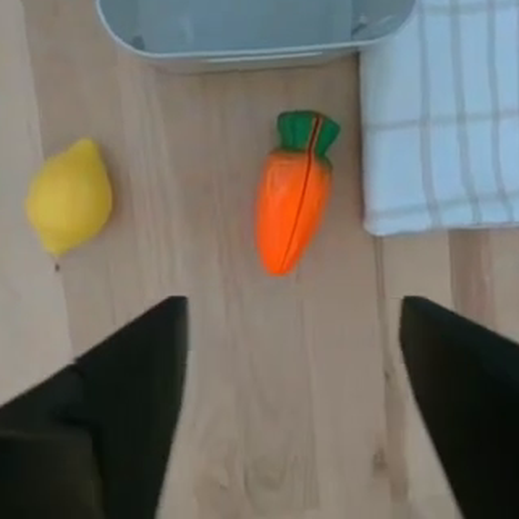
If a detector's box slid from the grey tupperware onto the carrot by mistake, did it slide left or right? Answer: right
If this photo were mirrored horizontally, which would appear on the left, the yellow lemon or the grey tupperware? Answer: the grey tupperware
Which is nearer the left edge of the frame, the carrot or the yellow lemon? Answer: the yellow lemon
